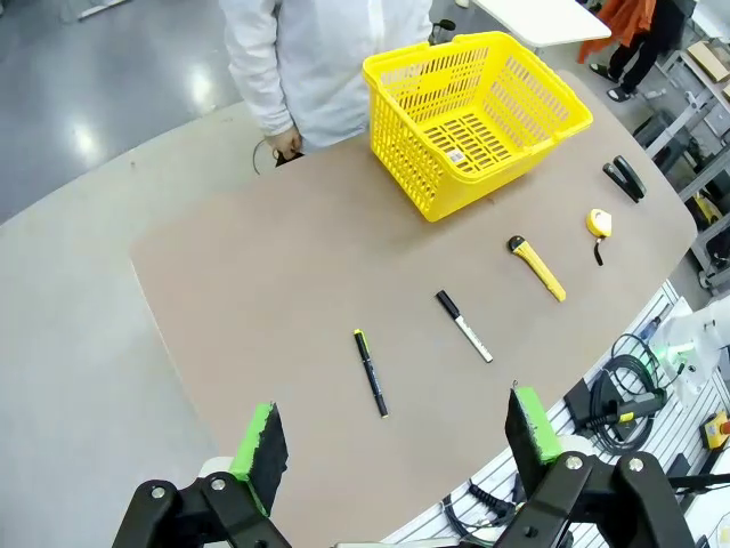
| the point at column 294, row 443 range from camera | 53 centimeters |
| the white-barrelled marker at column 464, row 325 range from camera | 63 centimeters |
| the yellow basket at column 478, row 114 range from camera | 81 centimeters |
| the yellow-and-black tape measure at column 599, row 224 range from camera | 73 centimeters |
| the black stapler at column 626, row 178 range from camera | 79 centimeters |
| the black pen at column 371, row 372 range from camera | 58 centimeters |
